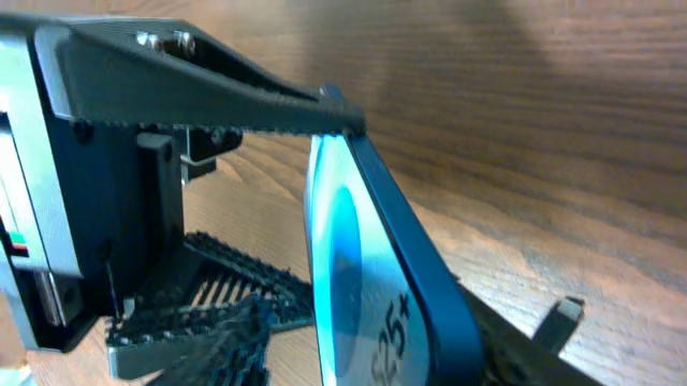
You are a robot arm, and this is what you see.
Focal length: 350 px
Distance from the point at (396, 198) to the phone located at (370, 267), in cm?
1.6 cm
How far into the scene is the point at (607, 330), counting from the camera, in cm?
15.0 cm
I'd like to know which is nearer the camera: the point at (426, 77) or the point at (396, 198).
The point at (396, 198)
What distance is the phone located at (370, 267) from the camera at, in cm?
7.8 cm
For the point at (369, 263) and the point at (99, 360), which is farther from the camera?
The point at (99, 360)
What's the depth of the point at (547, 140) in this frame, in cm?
17.4 cm
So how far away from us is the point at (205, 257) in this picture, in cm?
15.8 cm
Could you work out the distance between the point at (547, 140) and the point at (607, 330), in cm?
9.0 cm
